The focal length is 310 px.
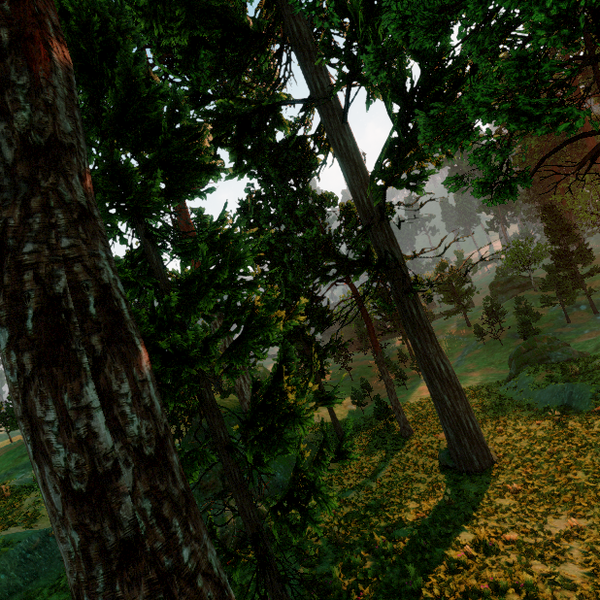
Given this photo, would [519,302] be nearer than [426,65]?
No

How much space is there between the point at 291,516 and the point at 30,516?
13073mm

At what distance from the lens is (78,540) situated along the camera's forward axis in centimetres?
181

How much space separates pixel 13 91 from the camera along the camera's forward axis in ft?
6.63

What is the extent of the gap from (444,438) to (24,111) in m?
25.9

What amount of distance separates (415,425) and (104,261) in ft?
99.7

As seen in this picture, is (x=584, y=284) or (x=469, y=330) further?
(x=469, y=330)

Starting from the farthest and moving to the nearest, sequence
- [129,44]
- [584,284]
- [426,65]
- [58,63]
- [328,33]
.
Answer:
1. [584,284]
2. [328,33]
3. [426,65]
4. [129,44]
5. [58,63]

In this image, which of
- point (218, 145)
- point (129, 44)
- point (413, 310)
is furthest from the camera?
point (218, 145)

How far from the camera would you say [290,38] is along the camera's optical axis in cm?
1742

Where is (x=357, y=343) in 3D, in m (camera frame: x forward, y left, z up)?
(71.34, -13.26, -9.87)

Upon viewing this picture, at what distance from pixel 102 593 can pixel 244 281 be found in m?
4.62

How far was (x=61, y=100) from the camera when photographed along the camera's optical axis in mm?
2234

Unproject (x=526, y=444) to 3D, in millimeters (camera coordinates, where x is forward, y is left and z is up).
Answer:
(17110, -12473, -7921)

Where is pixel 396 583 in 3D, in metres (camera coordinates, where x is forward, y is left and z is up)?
(8.85, -2.74, -8.04)

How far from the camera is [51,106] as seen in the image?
214 cm

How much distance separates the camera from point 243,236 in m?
6.16

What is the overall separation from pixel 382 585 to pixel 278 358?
7.37 metres

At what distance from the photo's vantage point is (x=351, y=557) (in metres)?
10.4

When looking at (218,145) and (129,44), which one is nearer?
(129,44)

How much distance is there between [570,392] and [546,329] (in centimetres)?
3105

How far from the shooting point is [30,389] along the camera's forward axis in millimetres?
1796

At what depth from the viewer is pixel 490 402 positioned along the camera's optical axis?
26229 mm
